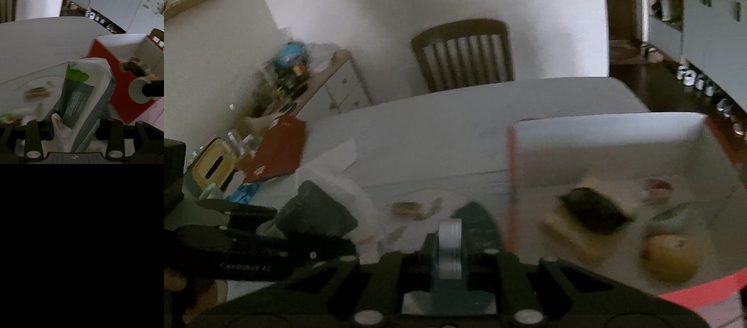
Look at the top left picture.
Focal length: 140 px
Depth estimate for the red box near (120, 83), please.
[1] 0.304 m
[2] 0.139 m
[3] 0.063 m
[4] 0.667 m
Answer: 1
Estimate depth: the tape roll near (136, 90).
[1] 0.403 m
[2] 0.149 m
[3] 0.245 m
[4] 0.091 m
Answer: 3
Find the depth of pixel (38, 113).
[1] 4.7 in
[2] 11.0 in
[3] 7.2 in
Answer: 2
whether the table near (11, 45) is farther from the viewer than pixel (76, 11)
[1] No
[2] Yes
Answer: 1
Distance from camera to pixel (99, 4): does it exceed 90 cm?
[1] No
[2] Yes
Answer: 2
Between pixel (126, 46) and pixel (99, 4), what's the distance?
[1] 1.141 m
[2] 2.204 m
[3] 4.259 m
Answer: 2
